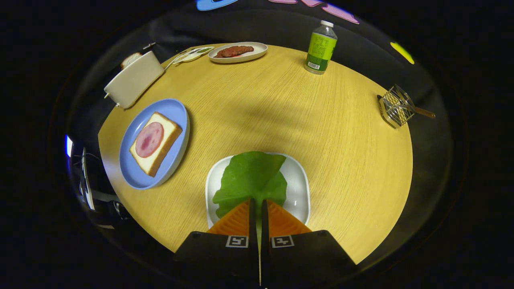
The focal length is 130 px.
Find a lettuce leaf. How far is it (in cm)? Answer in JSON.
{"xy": [251, 180], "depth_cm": 16.2}
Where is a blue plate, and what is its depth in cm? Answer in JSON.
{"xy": [176, 112], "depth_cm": 22.1}
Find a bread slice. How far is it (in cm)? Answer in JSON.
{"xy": [170, 134], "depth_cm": 19.1}
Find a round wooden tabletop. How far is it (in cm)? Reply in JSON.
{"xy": [321, 132], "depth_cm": 20.9}
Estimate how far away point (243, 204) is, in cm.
13.2
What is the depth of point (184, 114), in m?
0.213
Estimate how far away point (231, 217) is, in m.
0.103
